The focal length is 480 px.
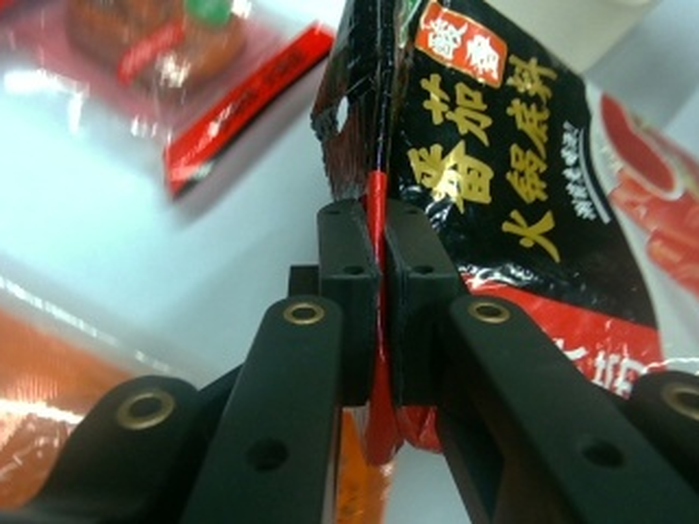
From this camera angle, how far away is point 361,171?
0.368 feet

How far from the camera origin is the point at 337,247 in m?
0.092

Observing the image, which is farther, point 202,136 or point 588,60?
point 588,60

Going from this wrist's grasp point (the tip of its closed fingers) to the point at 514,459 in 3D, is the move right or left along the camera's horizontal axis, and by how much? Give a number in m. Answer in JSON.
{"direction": "right", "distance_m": 0.018}

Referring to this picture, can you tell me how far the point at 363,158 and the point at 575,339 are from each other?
0.065 m

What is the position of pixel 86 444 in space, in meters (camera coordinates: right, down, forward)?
(-0.031, 0.021, 0.054)

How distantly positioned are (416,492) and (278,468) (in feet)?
0.345

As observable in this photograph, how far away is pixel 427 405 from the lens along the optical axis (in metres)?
0.087

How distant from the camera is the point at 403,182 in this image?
0.114 meters

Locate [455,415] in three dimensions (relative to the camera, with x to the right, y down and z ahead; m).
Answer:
(0.018, 0.026, 0.079)

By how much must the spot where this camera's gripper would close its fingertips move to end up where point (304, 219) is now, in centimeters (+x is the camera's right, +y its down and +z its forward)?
(-1.8, -1.1, 6.3)

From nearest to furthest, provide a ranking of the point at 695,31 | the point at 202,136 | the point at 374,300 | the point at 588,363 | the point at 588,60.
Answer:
the point at 374,300
the point at 588,363
the point at 202,136
the point at 588,60
the point at 695,31

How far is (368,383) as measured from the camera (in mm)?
84

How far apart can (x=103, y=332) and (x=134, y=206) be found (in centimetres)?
4.4

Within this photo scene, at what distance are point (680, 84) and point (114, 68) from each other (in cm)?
31.4

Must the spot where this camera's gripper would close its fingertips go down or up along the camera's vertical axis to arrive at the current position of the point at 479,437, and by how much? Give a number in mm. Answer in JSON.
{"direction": "down", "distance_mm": 32}

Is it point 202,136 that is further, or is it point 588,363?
point 202,136

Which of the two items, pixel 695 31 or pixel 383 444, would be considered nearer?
pixel 383 444

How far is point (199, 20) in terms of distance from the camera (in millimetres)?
170

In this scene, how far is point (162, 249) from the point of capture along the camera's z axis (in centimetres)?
15.0

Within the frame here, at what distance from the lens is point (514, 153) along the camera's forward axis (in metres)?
0.135

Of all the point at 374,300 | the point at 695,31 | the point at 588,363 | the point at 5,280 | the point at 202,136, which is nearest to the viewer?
the point at 374,300

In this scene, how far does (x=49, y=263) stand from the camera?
13.8 cm

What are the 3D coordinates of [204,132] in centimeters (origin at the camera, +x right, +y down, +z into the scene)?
(-4.9, -4.4, 15.7)

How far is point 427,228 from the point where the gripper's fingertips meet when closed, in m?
0.017

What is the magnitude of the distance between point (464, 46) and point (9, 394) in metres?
0.154
